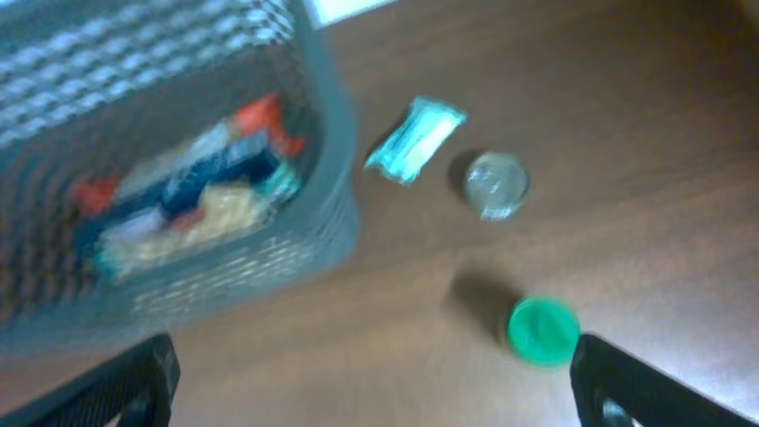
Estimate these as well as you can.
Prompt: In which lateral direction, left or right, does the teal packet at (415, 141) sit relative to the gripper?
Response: Should be right.

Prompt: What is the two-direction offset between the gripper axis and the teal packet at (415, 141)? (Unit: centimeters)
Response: Go 4.8 cm right and 5.2 cm down.

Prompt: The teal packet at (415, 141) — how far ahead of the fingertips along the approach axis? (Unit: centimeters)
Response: Something like 41.7 cm.

